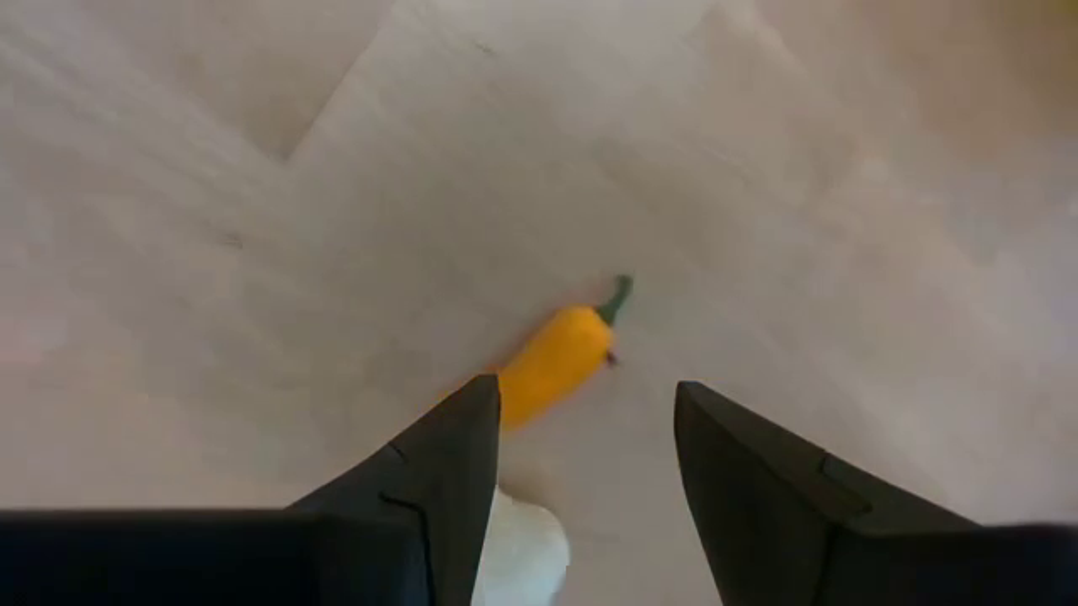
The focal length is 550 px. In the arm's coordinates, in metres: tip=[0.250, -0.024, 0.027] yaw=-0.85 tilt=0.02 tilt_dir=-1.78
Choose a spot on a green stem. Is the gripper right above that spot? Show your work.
Green stem: at (608, 310)
Where the gripper would land: (581, 342)
Error right in the image ≈ 0.008 m
Error up in the image ≈ 0.004 m
Image right, in the arm's axes = (cos(yaw), sin(yaw)) = (cos(-0.85), sin(-0.85)) = (0.660, -0.751)
Image up, in the arm's axes = (-sin(yaw), cos(yaw)) = (0.751, 0.660)
Move = error right · image right + error up · image up = 0.008 · (0.660, -0.751) + 0.004 · (0.751, 0.660) = (0.008, -0.003) m
Goal = tip + move = (0.250, -0.024) + (0.008, -0.003) = (0.258, -0.027) m
Length of the move = √(0.008² + (-0.003)²) = 0.009 m
Lined up (within 0.02 m)? 0.009 < 0.02, so yes
